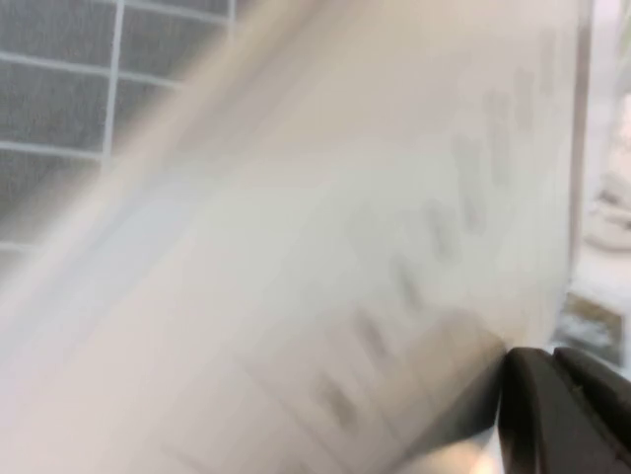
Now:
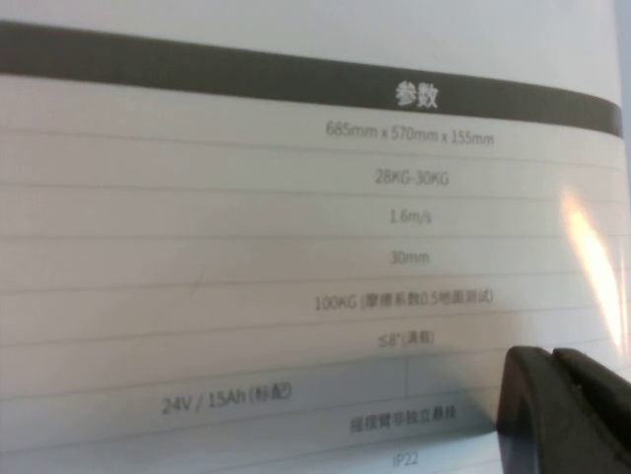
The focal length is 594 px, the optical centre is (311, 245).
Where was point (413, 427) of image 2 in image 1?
out of view
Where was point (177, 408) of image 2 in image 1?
out of view
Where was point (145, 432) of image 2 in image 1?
out of view
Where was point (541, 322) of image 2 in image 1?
out of view
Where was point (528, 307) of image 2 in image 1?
out of view
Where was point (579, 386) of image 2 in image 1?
on the gripper
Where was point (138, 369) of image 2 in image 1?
out of view
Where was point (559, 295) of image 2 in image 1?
out of view
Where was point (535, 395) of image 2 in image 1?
on the gripper
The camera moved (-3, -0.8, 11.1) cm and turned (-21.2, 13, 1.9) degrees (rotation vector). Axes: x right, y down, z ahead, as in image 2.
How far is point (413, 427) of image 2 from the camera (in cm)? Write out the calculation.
Same point in image 1: out of view, so can't triangulate
Estimated depth ≈ 11.6 cm
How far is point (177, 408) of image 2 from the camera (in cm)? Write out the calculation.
Same point in image 1: out of view, so can't triangulate
Estimated depth ≈ 10.1 cm
